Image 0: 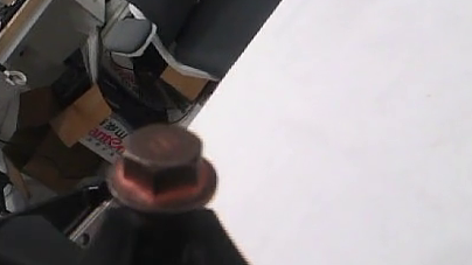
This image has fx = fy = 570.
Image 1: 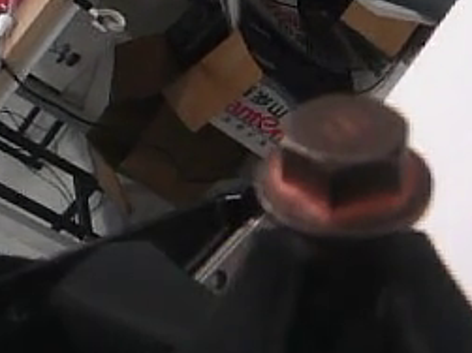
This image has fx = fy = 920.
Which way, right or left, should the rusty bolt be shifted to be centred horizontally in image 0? right
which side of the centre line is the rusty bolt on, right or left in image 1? right
